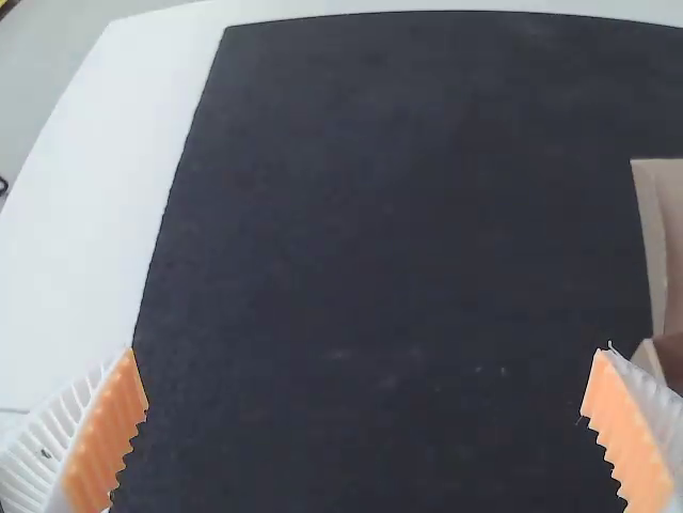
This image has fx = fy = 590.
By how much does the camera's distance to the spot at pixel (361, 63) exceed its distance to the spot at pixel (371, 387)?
0.286 m
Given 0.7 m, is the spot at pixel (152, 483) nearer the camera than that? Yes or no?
Yes
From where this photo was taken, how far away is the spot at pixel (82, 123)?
0.702 m
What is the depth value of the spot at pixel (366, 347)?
0.462 m
